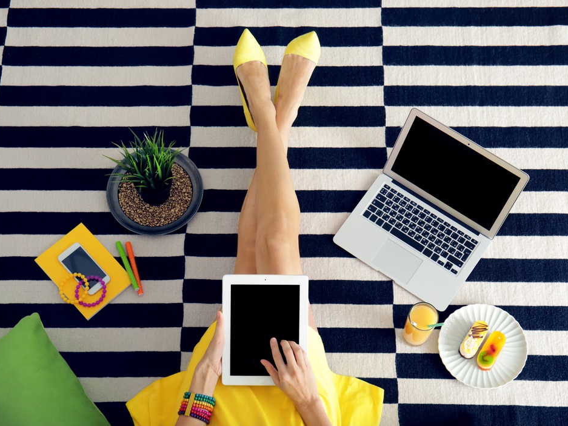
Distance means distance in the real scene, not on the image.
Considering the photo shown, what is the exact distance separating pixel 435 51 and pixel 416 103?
190mm

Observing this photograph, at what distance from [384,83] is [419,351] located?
80 cm

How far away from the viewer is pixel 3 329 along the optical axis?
126cm

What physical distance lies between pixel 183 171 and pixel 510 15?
3.72ft

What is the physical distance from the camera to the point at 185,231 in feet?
4.35

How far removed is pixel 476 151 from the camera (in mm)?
1109

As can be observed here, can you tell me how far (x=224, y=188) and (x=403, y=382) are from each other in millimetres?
735

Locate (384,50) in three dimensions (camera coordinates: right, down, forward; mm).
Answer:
(314, -510, 1444)

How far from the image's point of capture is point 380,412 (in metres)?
1.11

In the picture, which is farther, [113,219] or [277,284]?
[113,219]

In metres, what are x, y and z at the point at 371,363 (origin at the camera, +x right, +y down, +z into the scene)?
(0.24, 0.41, 1.25)

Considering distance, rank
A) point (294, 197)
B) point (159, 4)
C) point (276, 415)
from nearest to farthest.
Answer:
point (276, 415) → point (294, 197) → point (159, 4)

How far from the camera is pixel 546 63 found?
1.43m

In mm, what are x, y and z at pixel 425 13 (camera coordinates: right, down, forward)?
(449, -634, 1464)

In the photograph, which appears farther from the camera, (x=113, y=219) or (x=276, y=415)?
(x=113, y=219)

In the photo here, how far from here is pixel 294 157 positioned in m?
1.38

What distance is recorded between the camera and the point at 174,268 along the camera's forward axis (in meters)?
1.30

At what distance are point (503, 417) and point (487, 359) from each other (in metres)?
0.18

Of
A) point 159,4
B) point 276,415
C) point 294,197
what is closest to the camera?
point 276,415

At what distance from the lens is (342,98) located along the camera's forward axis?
142cm

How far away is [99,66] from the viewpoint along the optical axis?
143 cm

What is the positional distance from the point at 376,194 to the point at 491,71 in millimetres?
556
